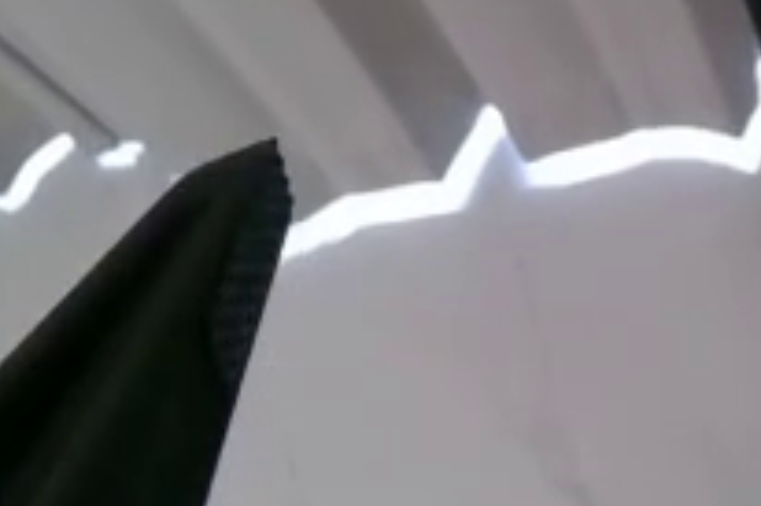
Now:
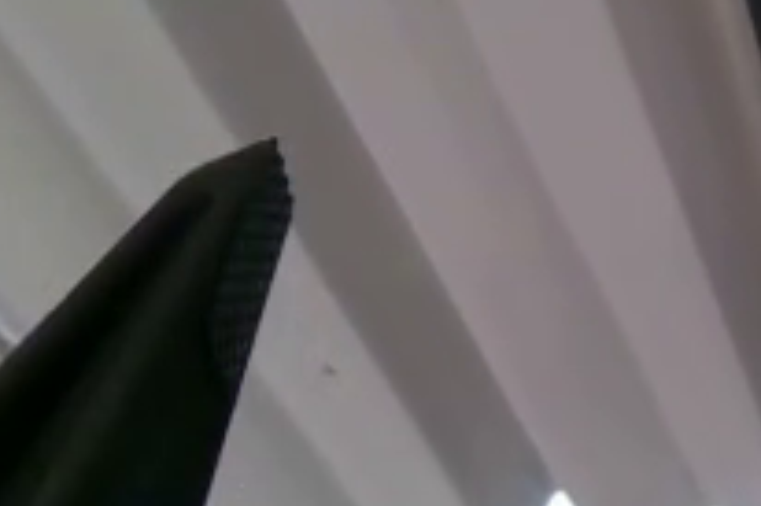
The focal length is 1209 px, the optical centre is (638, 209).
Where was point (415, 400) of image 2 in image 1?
[340, 17]
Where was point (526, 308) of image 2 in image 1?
out of view
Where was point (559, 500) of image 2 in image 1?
[489, 113]
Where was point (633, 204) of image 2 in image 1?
out of view
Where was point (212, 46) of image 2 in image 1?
out of view
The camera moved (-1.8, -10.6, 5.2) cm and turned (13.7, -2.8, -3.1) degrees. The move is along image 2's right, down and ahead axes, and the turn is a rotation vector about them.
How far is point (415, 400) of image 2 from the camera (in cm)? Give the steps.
Same point in image 1: (340, 17)
Lens distortion: small
Without the rotation = (340, 17) rotated by (-13.7, 2.8, 3.1) degrees = (408, 294)
Parallax in y = 294 - 400 = -106 px
Pixels from centre = 294 - 209 = 85 px
Depth = (focal length · move down - pixels from centre · move ahead) / parallax = (1209 · (-10.6) - 85 · 5.2) / (-106) = (-12815.4 - 442) / (-106) = -13257.4 / (-106) = 125.1 cm
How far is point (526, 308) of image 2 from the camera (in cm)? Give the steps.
Same point in image 1: out of view, so can't triangulate
Estimated depth ≈ 113.8 cm
